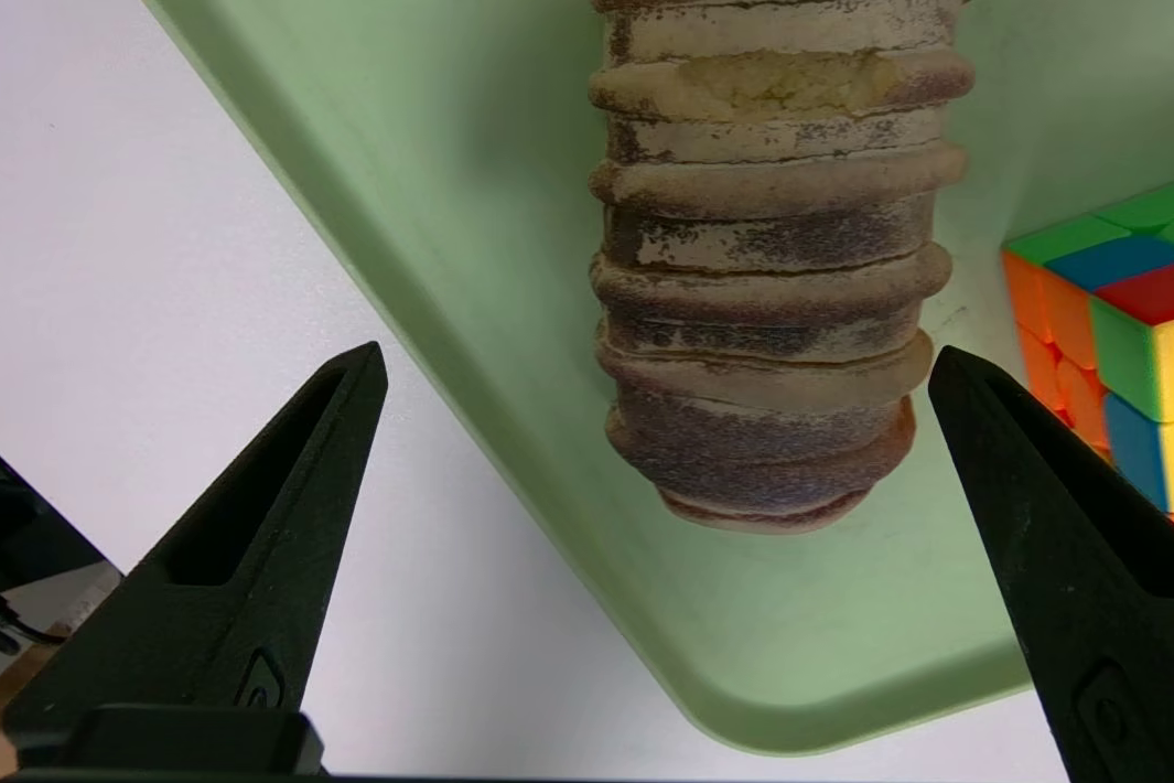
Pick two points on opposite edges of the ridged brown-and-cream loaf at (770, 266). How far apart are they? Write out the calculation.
Actual size ≈ 6.6 cm
Edges: (592, 266), (949, 266)
Apparent size = 949 − 592 = 357 px
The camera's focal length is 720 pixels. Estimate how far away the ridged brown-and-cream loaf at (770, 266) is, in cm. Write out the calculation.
Distance = focal length × actual size ÷ apparent size = 720 × 6.6 ÷ 357 = 13.3 cm
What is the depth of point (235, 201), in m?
0.17
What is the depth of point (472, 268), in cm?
17.2
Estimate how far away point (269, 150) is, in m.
0.15
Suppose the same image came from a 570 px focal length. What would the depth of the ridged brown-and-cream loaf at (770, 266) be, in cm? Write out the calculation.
Distance = focal length × actual size ÷ apparent size = 570 × 6.6 ÷ 357 = 10.5 cm
